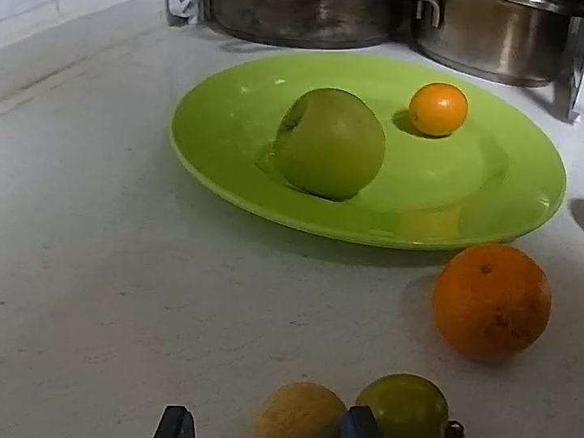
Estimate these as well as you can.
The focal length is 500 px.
Between the large orange at column 494, row 294 and the green plate, the one more in the foreground is the large orange.
In reality, the green apple at column 328, row 148 is forty-eight millimetres wide.
In camera coordinates, the green apple at column 328, row 148 has a depth of one hundred ninety-nine millimetres.
The vector from the large orange at column 494, row 294 to the green apple at column 328, row 148 has a length of ninety-three millimetres.
